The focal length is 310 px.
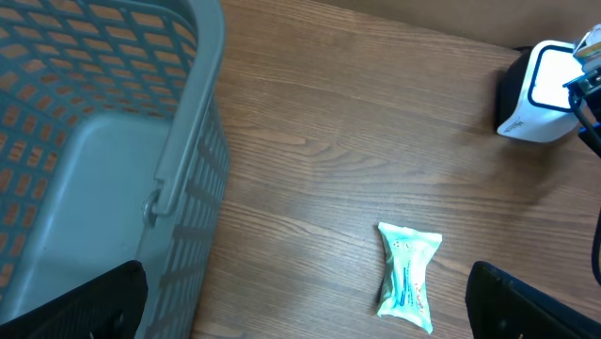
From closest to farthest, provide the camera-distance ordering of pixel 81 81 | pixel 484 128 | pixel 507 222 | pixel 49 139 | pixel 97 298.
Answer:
1. pixel 97 298
2. pixel 81 81
3. pixel 49 139
4. pixel 507 222
5. pixel 484 128

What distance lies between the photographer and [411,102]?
0.496 metres

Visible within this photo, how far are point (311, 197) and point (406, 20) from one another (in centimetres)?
35.6

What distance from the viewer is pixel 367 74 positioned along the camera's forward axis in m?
0.507

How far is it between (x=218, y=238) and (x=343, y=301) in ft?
0.644

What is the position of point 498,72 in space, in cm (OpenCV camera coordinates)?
(33.4, -16.3, 51.2)

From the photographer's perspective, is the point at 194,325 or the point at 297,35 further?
the point at 297,35

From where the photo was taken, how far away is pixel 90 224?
1.413 ft

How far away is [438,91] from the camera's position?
0.501m

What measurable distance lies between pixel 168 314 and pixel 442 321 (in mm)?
354

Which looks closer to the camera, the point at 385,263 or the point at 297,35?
the point at 385,263

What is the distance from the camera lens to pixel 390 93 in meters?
0.499

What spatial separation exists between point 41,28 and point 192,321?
1.185 ft

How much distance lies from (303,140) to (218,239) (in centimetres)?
19.3

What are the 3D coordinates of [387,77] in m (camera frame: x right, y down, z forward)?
(0.145, -0.152, 0.506)

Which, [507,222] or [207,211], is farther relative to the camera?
[507,222]

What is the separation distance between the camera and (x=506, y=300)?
0.233 feet

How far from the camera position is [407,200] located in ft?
1.494

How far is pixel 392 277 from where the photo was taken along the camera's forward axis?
404 mm

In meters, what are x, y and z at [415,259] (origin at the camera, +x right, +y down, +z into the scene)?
(0.154, 0.120, 0.407)

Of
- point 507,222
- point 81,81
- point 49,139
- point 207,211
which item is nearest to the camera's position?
point 207,211

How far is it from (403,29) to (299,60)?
0.192 metres

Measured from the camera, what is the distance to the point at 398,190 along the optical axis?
458mm
